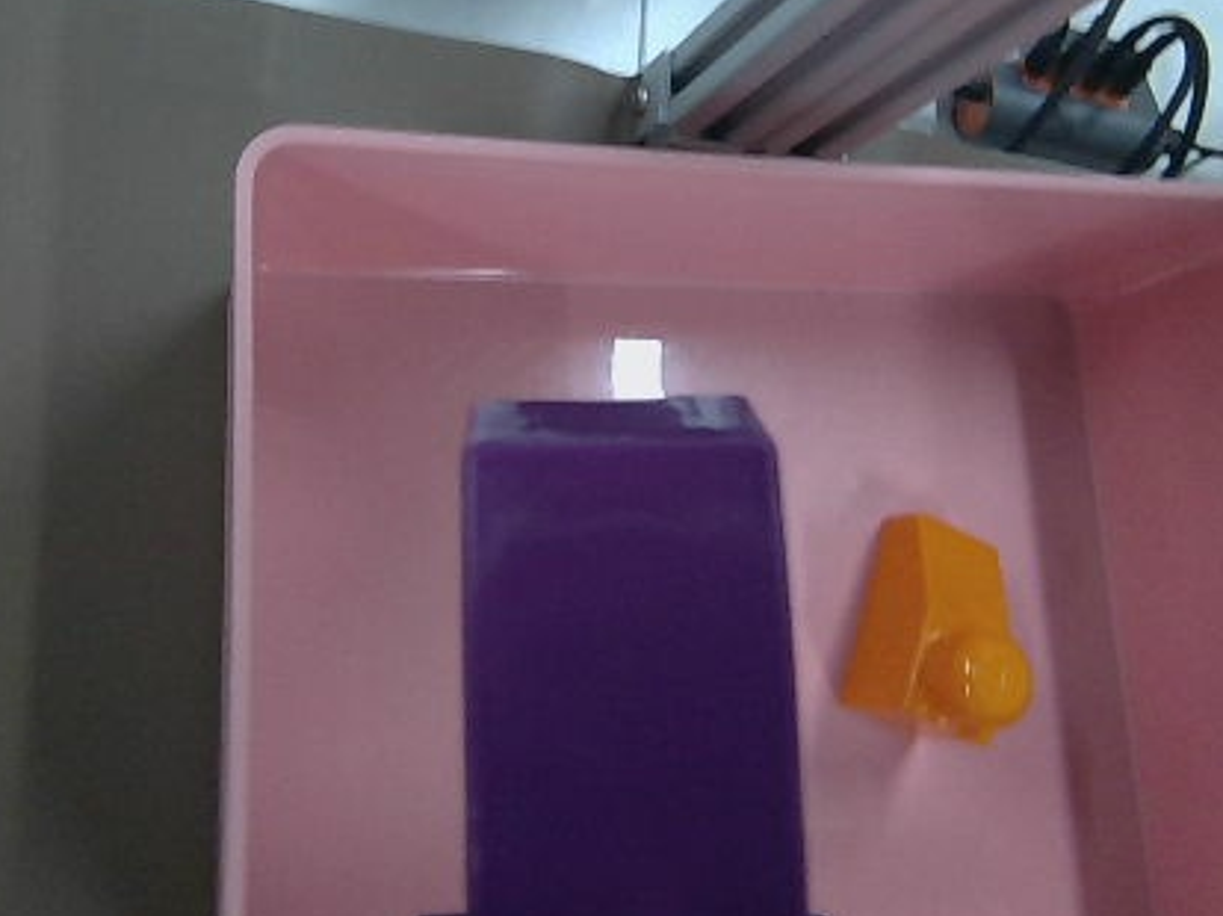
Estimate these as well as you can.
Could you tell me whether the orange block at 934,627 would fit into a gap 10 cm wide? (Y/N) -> Y
